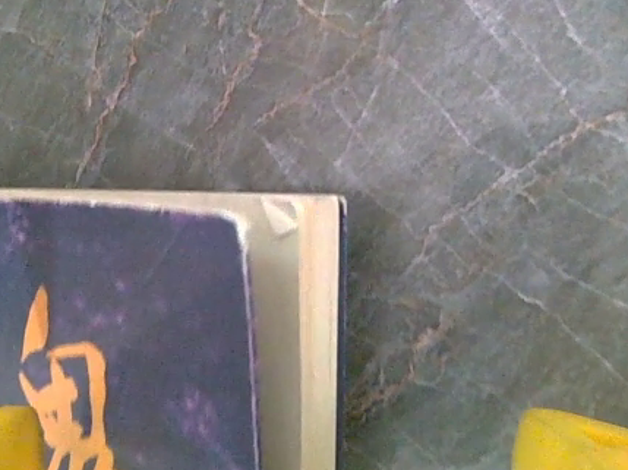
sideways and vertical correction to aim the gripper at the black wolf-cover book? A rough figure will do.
3 cm to the left; 2 cm up
